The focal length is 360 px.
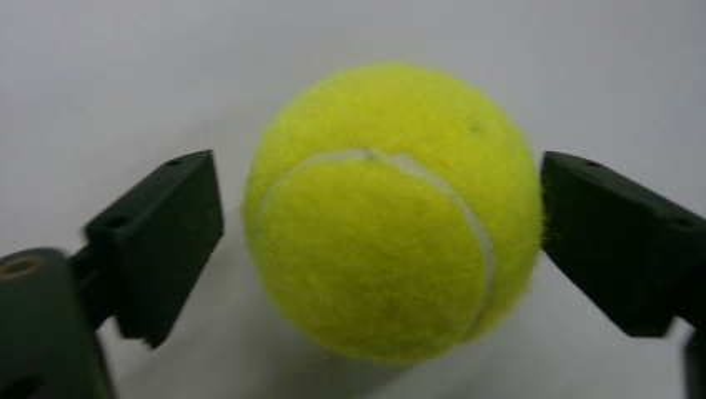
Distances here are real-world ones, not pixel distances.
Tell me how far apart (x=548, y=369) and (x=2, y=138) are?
0.180 meters

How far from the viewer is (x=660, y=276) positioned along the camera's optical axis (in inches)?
2.45

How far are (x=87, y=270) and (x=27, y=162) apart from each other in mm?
72

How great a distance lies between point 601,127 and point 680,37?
0.063 m

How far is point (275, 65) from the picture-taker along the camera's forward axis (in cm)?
12.5

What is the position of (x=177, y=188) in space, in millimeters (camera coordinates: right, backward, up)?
(-36, -73, 2)

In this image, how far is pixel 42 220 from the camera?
103mm

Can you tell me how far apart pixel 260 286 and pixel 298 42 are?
85mm

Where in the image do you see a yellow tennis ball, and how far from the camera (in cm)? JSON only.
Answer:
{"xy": [392, 213], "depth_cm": 5.5}

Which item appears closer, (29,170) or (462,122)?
(462,122)

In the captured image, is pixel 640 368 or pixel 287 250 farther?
pixel 640 368

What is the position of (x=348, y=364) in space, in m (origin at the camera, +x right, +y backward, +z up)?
(-0.001, -0.104, -0.048)

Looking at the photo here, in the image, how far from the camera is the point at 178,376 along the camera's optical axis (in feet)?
0.321

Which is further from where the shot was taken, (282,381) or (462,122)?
(282,381)

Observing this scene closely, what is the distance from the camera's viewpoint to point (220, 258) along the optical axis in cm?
10.7

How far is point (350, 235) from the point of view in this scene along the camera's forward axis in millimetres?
57

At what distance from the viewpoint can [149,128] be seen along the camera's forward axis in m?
0.114

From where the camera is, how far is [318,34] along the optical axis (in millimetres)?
131
